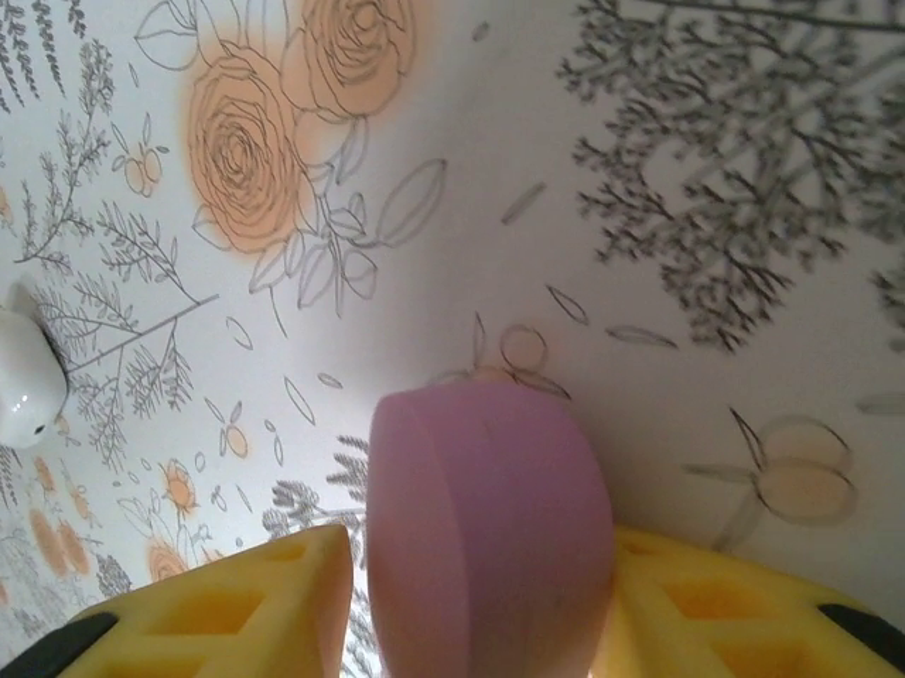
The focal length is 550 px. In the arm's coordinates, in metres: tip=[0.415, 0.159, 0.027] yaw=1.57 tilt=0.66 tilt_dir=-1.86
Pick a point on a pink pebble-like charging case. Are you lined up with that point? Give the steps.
Pink pebble-like charging case: pixel (491, 547)
Going straight down, the gripper lands at: (463, 548)
Error right in the picture ~ 0.016 m
Error up in the picture ~ 0.016 m
Picture right, in the arm's axes = (cos(yaw), sin(yaw)) = (cos(1.57), sin(1.57)) = (0.001, 1.000)
Picture up, in the arm's axes = (-sin(yaw), cos(yaw)) = (-1.000, 0.001)
Move = error right * picture right + error up * picture up = 0.016 * (0.001, 1.000) + 0.016 * (-1.000, 0.001) = (-0.016, 0.016) m
Target = tip + move = (0.415, 0.159) + (-0.016, 0.016) = (0.399, 0.175) m
Length of the move = sqrt((-0.016)**2 + 0.016**2) = 0.023 m
Lined up (within 0.02 m)? 0.023 >= 0.02, so no
